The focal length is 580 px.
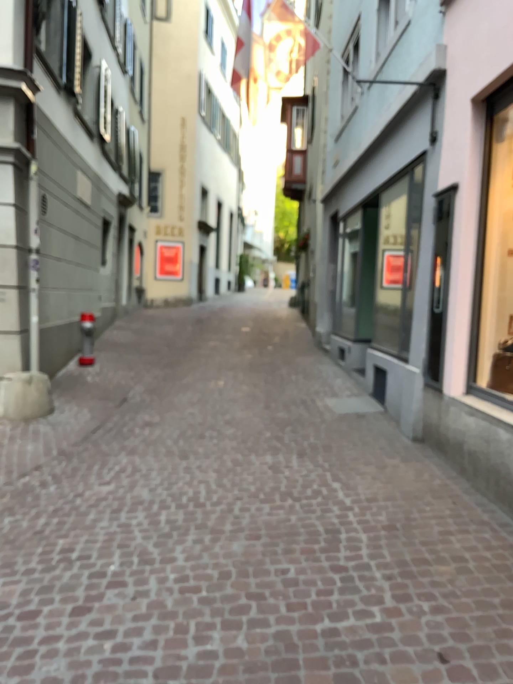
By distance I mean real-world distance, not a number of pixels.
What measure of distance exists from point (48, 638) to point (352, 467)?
2.47 metres

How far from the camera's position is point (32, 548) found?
3.21 meters

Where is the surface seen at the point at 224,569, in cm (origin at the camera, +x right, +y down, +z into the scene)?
(-15, 115, 282)

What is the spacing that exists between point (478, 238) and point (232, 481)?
2.48 meters

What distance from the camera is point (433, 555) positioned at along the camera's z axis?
9.41ft

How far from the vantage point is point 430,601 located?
8.13 feet

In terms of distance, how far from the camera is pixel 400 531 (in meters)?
3.15

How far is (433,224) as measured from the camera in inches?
186

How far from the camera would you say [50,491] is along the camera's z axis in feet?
13.3

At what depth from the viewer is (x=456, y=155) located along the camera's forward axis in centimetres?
425

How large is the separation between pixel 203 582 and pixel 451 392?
2.40 metres

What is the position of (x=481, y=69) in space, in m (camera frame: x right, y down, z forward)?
(1.51, -1.77, 3.85)

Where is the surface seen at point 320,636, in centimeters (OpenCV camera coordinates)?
(26, 119, 228)

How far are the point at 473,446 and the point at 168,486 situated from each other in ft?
6.83

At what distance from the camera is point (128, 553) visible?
120 inches

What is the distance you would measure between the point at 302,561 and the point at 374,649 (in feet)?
2.37

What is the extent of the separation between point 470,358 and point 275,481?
1695 mm

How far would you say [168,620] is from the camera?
2.43 metres
